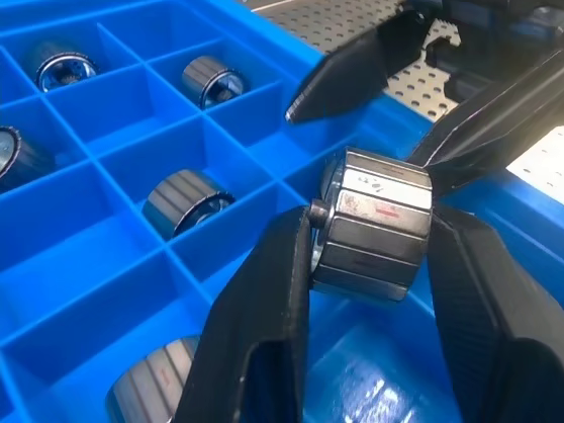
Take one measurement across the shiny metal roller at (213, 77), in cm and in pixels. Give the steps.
Actual size ~ 2.9 cm
Edges: (187, 89), (234, 69)
Apparent size = sqrt((234 - 187)**2 + (89 - 69)**2) = 51 px
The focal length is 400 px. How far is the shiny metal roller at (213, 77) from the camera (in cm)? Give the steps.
Distance = focal length * actual size / apparent size = 400 * 2.9 / 51 = 22.7 cm
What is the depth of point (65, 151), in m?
0.20
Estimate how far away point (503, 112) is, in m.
0.12
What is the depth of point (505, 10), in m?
0.13
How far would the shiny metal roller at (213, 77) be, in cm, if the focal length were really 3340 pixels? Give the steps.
Distance = focal length * actual size / apparent size = 3340 * 2.9 / 51 = 189.9 cm
